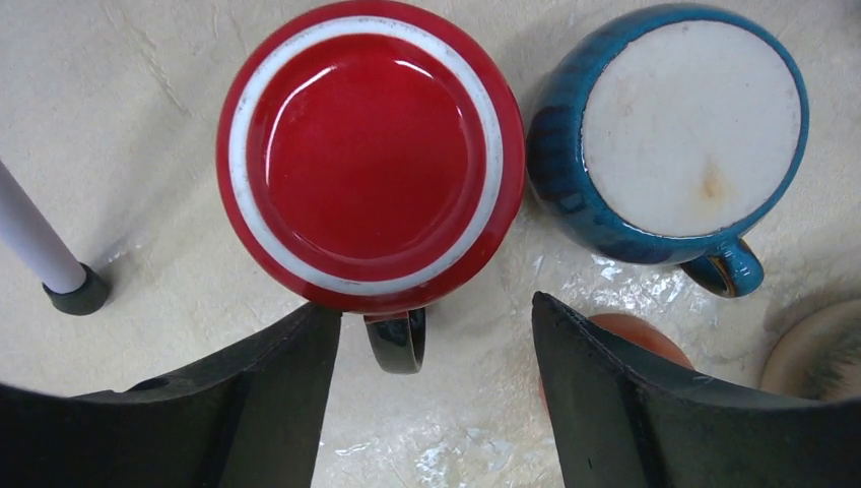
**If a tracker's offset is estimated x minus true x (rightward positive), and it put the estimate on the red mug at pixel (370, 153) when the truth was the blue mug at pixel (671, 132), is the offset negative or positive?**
negative

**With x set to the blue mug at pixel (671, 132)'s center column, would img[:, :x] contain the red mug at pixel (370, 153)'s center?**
yes

